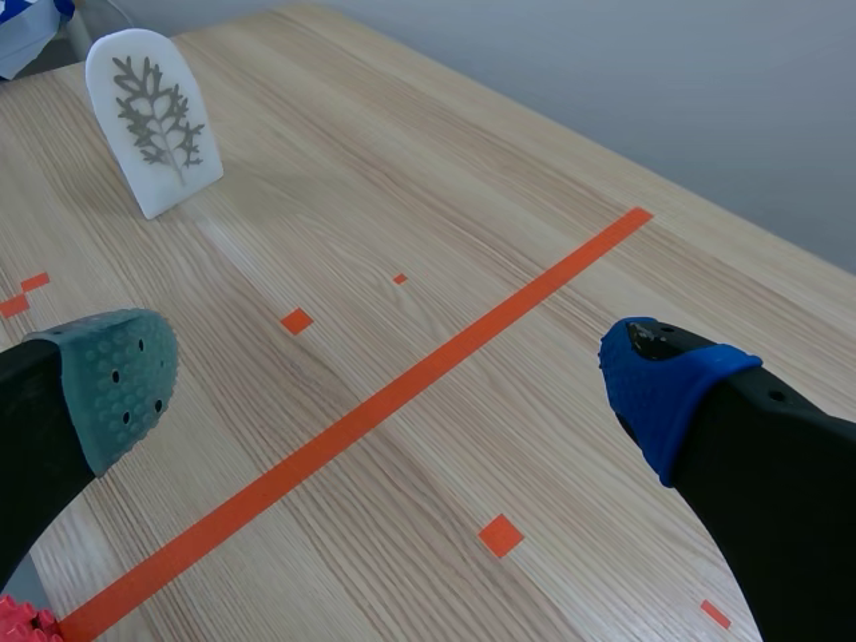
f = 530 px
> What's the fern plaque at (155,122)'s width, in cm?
8.9
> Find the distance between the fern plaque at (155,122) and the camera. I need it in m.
0.441
